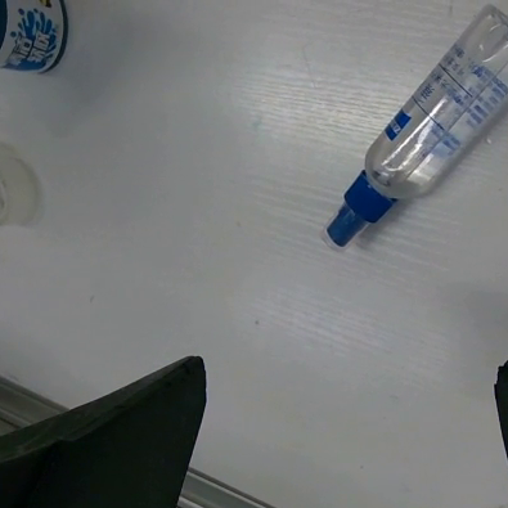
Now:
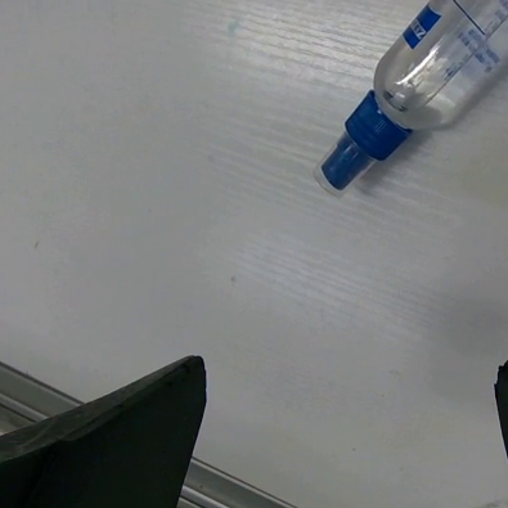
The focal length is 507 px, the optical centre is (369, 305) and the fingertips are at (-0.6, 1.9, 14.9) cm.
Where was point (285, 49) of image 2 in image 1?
[297, 139]
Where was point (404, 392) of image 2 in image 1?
[404, 414]
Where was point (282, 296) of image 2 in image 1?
[297, 335]
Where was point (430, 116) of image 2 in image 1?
[410, 188]
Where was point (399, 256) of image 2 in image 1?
[392, 298]
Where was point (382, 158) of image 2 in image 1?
[374, 221]
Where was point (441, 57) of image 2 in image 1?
[416, 143]
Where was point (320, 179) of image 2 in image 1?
[326, 238]
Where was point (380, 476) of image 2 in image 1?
[386, 492]
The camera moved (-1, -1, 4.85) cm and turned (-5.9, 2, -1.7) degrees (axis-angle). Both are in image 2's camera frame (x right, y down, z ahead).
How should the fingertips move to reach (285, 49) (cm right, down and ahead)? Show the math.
Same point in image 1: (297, 139)
Lens distortion: small, but the point shifts too little to triangulate reliably
Depth by eye ≈ 21.8 cm
Right of the camera = (x - centre x) × depth / focal length = (285 - 369) × 21.8 / 507 = -3.6 cm
Down from the camera = (y - centre y) × depth / focal length = (49 - 305) × 21.8 / 507 = -11.0 cm
Offset = (right, down, depth) - fingertips = (-3.6, -11.0, 21.8) - (-0.6, 1.9, 14.9) = (-3.0, -12.9, 6.9) cm
Between the fingers? no
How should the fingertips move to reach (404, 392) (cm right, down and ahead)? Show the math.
Same point in image 1: (404, 414)
Lens distortion: small
Without the rotation = (404, 414) rotated by (5.9, -2, 1.7) degrees = (383, 361)
Parallax in y = 361 - 392 = -31 px
Pixels from centre = 361 - 305 = 56 px
Depth = (focal length × move down - pixels from centre × move ahead) / parallax = (507 × (-1) - 56 × 4.85) / (-31) = (-507 - 271.6) / (-31) = -778.6 / (-31) = 25.1 cm
Right of the camera = (x - centre x) × depth / focal length = (404 - 369) × 25.1 / 507 = 1.7 cm
Down from the camera = (y - centre y) × depth / focal length = (392 - 305) × 25.1 / 507 = 4.3 cm
Offset = (right, down, depth) - fingertips = (1.7, 4.3, 25.1) - (-0.6, 1.9, 14.9) = (2.3, 2.4, 10.2) cm
Between the fingers? no
